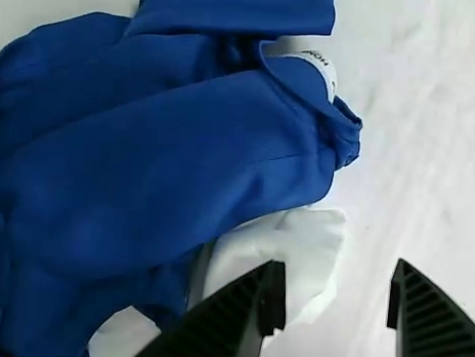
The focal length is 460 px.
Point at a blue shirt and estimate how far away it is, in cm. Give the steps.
Position in the image: (132, 169)
Edge pixels: (40, 26), (220, 235)
Apparent span = √((220 - 40)² + (235 - 26)²) = 276 px
Physical span ≈ 12.8 cm
Distance = focal length × physical span / apparent span = 460 × 12.8 / 276 = 21.3 cm
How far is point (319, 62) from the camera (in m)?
0.20
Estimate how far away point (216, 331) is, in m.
0.10
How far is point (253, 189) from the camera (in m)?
0.21
